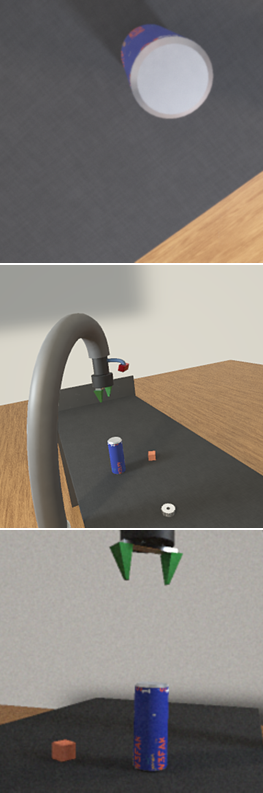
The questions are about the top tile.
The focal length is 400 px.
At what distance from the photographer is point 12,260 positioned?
44.1 cm

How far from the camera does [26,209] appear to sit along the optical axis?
0.422 metres

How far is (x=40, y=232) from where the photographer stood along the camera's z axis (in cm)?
43.2

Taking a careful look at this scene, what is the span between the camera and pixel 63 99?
38.7 cm

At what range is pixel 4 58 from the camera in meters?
0.371

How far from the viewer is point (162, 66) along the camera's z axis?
0.249 m

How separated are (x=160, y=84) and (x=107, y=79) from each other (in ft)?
0.458

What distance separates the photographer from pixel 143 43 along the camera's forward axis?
0.265 meters

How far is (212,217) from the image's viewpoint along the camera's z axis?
1.350 m

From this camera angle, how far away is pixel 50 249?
0.440m

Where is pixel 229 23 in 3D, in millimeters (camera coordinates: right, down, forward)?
(92, -101, 376)

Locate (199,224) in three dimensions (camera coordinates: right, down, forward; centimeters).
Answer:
(23.0, 31.4, 135.5)

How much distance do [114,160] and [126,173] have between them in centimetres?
2.0

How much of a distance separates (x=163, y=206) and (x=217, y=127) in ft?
0.338

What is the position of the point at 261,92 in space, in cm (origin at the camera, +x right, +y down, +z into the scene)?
(12.8, -3.9, 40.0)
